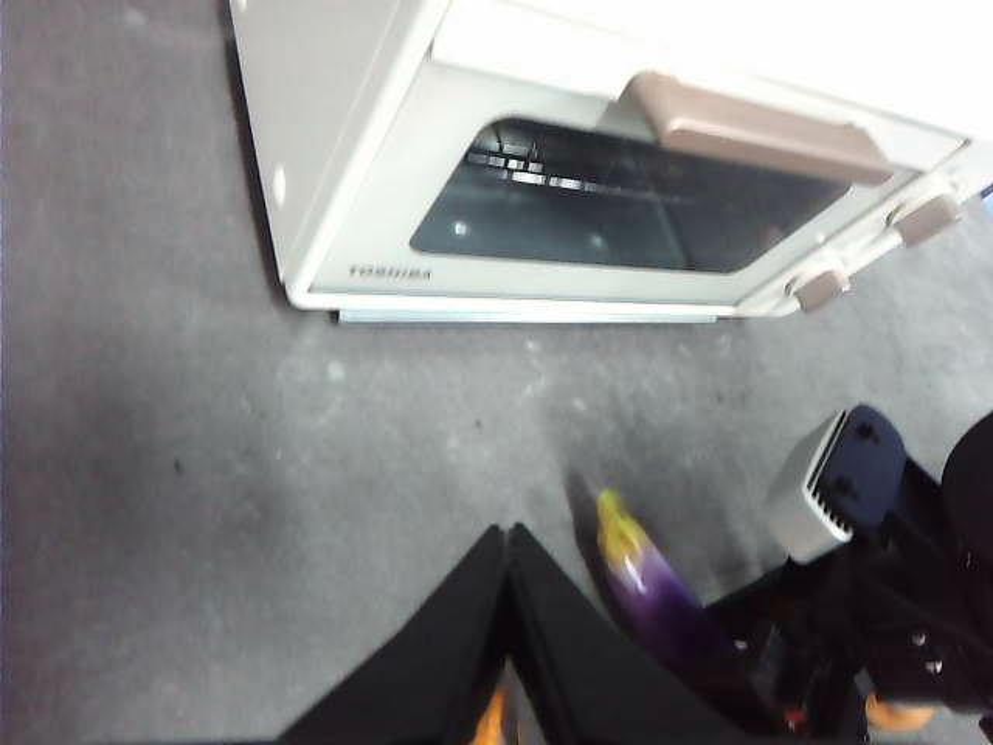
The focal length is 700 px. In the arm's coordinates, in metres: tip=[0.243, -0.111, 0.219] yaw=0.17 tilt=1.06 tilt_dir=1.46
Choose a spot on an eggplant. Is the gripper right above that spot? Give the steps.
Eggplant: at (644, 567)
Going straight down, the gripper lands at: (278, 735)
Offset right in the picture ≈ 0.147 m
Offset up in the picture ≈ 0.074 m
Picture right, in the arm's axes = (cos(yaw), sin(yaw)) = (cos(0.17), sin(0.17)) = (0.986, 0.169)
Picture up, in the arm's axes = (-sin(yaw), cos(yaw)) = (-0.169, 0.986)
Move = offset right * picture right + offset up * picture up = 0.147 * (0.986, 0.169) + 0.074 * (-0.169, 0.986) = (0.132, 0.098) m
New position = tip + move = (0.243, -0.111) + (0.132, 0.098) = (0.375, -0.013) m
Distance to move = sqrt(0.132^2 + 0.098^2) = 0.164 m
Lined up (within 0.02 m)? 0.164 >= 0.02, so no
